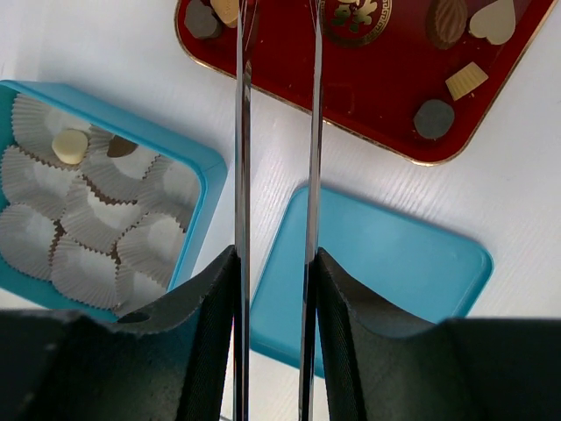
Input: Give me the direct distance from the surface at (344, 114) to the surface at (183, 376).
Output: Just about 24.4 cm.
Input: Give me the direct distance from the surface at (358, 353) to the surface at (109, 148).
Output: Just about 29.7 cm.
Input: Give me the direct distance from the surface at (154, 112) to the surface at (528, 362).
Output: Just about 31.2 cm.
Input: Find the difference in distance from the camera, the surface at (109, 148) versus the surface at (183, 376).
Output: About 23.1 cm further away.
Input: What's the camera depth reading for the surface at (391, 101)?
Output: 26.6 cm from the camera.
Input: I'd like to know which is nearer the camera: the surface at (358, 353) or the surface at (154, 112).
Output: The surface at (358, 353) sits closer.
